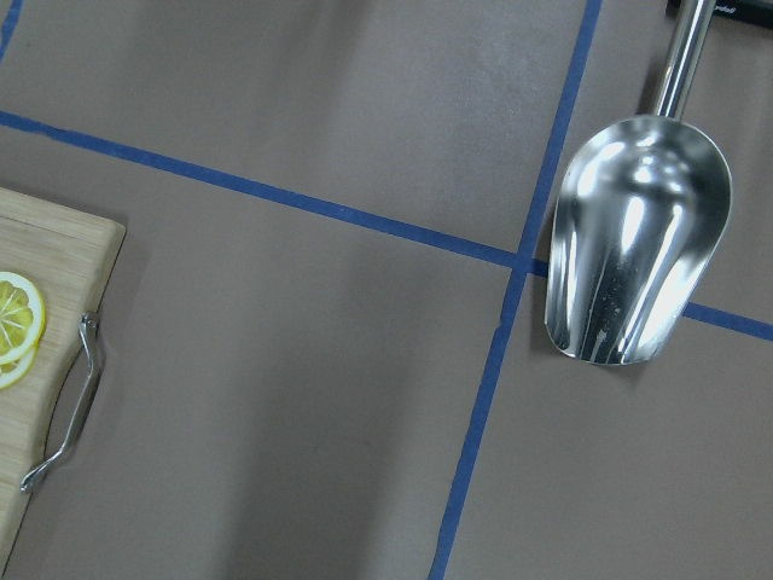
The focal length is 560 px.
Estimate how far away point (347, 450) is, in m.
0.351
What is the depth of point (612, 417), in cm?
34.4
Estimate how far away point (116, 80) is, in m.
0.393
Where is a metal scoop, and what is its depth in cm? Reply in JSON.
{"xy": [634, 241], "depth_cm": 32.4}
